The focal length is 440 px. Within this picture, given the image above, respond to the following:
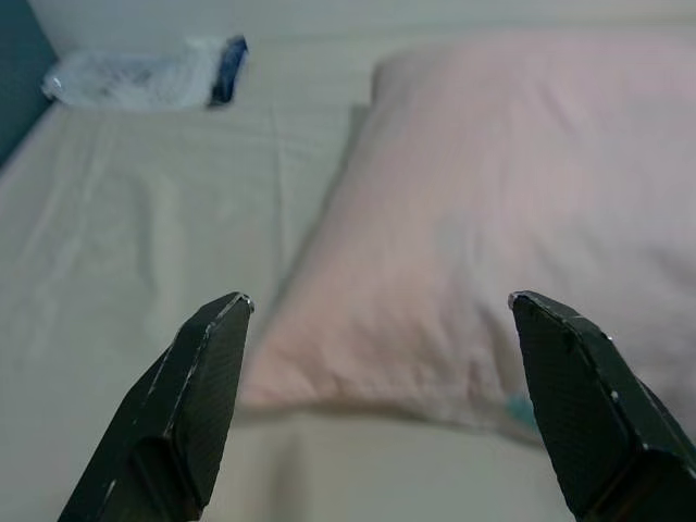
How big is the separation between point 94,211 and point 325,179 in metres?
0.283

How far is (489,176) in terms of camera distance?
0.871 ft

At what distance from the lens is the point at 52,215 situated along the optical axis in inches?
21.06

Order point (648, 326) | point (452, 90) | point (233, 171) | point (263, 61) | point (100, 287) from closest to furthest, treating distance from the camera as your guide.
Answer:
1. point (648, 326)
2. point (452, 90)
3. point (100, 287)
4. point (233, 171)
5. point (263, 61)

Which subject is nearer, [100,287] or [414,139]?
[414,139]

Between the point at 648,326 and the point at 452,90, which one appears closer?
the point at 648,326

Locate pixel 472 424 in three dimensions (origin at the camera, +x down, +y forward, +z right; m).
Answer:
(0.106, 0.286, 0.078)

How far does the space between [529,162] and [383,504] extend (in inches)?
9.00

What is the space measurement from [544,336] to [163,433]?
75mm

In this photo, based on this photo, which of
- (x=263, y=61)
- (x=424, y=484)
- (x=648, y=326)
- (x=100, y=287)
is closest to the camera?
(x=648, y=326)

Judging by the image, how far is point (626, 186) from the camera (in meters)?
0.249

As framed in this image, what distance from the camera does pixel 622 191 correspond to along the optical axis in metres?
0.247

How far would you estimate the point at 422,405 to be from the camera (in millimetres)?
274

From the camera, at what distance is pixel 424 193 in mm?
271

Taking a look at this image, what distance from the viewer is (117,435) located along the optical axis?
6.5 centimetres

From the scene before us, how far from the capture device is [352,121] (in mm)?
610

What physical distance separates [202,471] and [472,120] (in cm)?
28.3

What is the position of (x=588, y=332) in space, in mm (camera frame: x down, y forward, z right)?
(13, 82, 44)

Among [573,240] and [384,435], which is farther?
[384,435]

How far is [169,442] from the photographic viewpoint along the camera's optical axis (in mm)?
65

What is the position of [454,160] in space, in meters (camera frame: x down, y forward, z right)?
(-0.063, 0.281, 0.065)

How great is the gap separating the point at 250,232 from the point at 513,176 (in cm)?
30.4

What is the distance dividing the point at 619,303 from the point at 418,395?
0.119 metres
